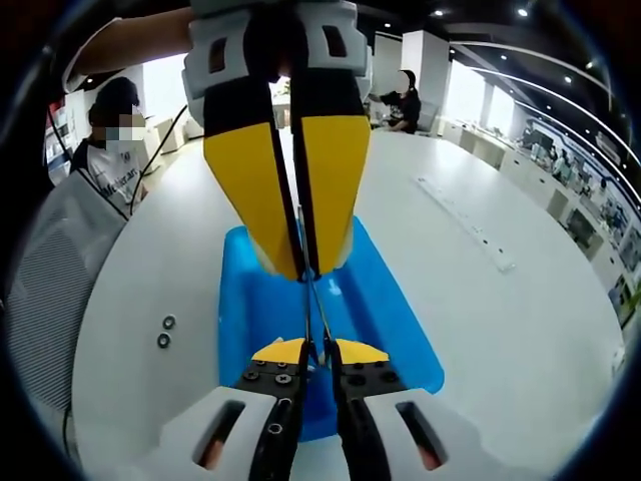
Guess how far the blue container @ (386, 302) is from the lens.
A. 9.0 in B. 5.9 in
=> B. 5.9 in
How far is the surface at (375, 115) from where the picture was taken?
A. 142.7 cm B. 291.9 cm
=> B. 291.9 cm
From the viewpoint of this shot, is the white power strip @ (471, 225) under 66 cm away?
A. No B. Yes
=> B. Yes
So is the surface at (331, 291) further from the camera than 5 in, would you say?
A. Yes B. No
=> A. Yes
